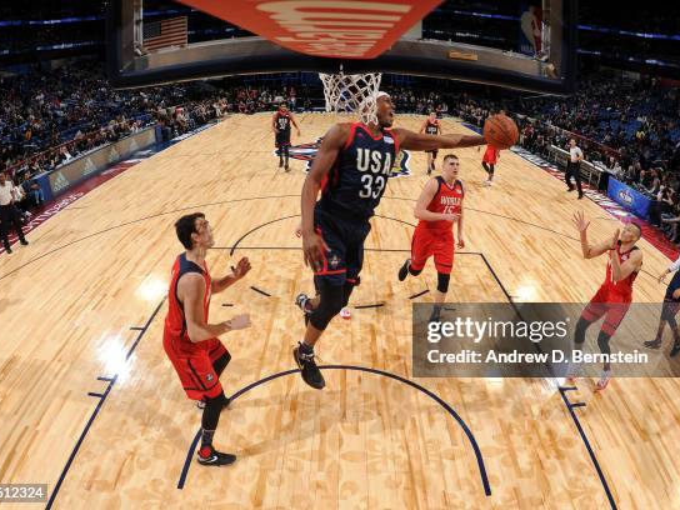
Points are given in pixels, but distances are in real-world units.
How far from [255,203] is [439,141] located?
7.45m

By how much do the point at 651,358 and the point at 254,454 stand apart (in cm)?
456

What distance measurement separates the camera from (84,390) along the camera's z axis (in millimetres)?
4716

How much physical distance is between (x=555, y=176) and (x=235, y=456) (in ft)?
45.3

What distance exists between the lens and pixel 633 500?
11.7 feet

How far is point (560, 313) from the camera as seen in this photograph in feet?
20.6

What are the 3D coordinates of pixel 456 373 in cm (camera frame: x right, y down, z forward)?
(124, 126, 502)

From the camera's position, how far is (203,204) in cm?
1087

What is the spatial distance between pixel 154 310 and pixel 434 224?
12.4ft

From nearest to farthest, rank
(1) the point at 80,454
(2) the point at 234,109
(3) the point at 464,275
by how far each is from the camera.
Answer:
(1) the point at 80,454 → (3) the point at 464,275 → (2) the point at 234,109

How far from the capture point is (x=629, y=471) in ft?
12.6

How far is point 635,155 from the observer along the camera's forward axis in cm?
1674

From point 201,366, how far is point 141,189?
10.2m

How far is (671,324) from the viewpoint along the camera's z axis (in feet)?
17.8

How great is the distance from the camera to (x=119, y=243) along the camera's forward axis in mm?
8619

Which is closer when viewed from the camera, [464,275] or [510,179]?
[464,275]

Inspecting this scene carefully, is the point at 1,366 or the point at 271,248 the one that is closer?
the point at 1,366

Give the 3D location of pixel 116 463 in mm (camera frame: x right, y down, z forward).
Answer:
(-1798, 1678, 3825)

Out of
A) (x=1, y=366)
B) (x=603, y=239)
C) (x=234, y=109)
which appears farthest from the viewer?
(x=234, y=109)

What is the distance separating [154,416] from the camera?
432 centimetres

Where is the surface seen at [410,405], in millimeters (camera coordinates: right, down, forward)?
(675, 1438, 4506)

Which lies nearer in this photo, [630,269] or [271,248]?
[630,269]

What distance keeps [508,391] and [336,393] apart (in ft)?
5.67
